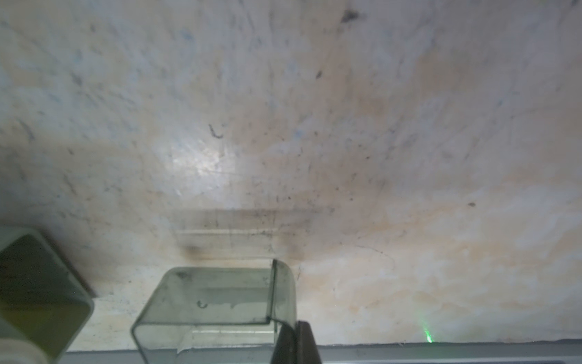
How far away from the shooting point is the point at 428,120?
2.96 inches

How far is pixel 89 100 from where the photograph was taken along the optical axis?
2.86 inches

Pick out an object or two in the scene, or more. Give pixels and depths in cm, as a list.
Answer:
- green sharpener (24,298): 10.7 cm
- tray (207,298): 9.0 cm

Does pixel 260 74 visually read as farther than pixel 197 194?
No

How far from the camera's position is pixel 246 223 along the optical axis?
0.318ft

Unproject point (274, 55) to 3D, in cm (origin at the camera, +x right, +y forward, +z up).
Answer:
(-0.4, 6.6, 3.3)

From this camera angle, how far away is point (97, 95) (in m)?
0.07

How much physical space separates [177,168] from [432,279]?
129mm

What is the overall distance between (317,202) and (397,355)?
0.13 m

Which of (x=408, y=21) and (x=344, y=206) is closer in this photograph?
(x=408, y=21)

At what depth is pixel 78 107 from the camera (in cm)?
7.4

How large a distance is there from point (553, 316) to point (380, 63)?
18.5cm

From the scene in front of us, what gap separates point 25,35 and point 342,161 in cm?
9.5

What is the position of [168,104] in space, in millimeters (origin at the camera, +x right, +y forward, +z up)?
(-38, 73, 22)

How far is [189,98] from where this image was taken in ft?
0.24

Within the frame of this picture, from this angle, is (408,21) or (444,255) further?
(444,255)

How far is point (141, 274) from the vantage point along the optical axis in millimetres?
112

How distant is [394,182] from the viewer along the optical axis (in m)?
0.09
